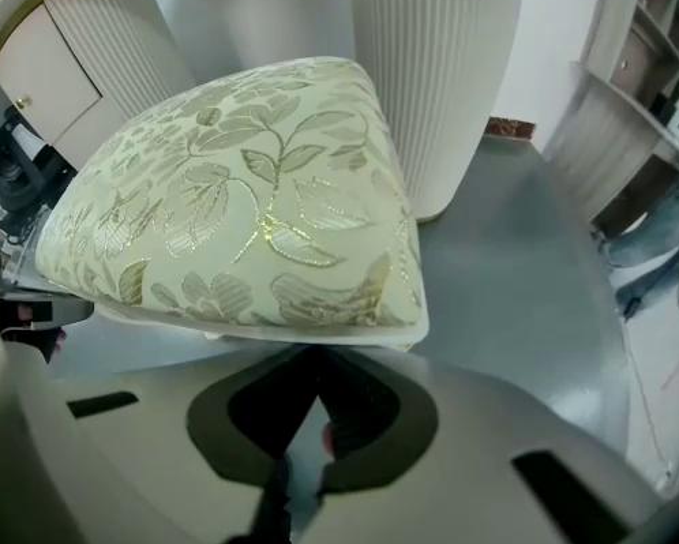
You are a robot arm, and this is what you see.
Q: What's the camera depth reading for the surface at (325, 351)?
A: about 104 mm
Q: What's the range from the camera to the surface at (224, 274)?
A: about 87 mm
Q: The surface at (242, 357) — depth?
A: about 83 mm
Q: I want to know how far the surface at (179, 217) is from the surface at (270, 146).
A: about 61 mm
